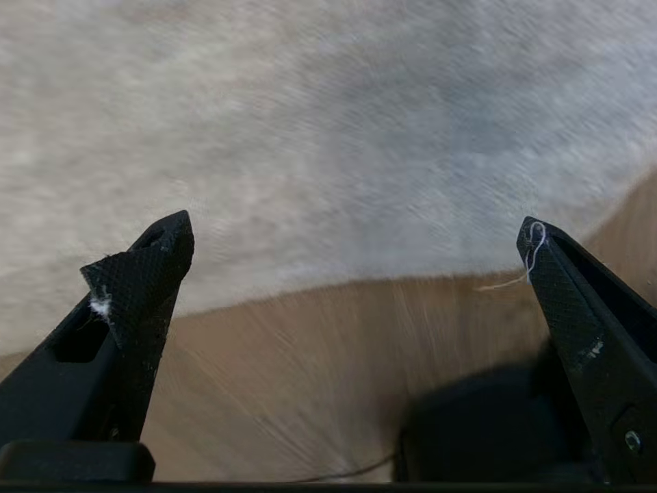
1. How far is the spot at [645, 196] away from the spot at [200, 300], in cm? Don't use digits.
Forty-five centimetres
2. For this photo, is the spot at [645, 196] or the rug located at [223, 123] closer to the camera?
The rug located at [223, 123]
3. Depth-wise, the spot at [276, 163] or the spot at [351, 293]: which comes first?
The spot at [276, 163]
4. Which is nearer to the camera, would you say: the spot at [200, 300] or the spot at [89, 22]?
The spot at [89, 22]
